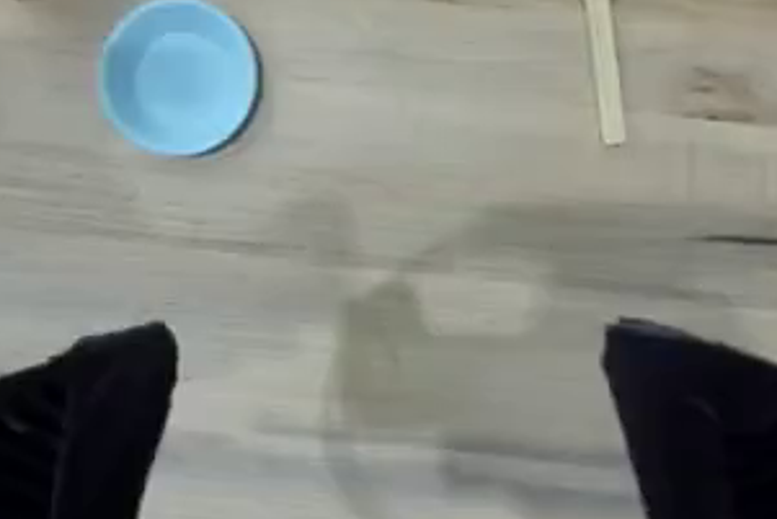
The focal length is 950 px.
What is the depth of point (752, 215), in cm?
48.0
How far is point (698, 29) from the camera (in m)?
0.479
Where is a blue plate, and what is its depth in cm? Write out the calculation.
Location: (179, 52)
Edge pixels: (99, 77), (256, 77)
Size in pixels = 256 - 99 = 157 px
True size ~ 7.9 cm
Distance = focal length * true size / size in pixels = 950 * 7.9 / 157 = 47.8 cm
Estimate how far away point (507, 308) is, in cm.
48.3
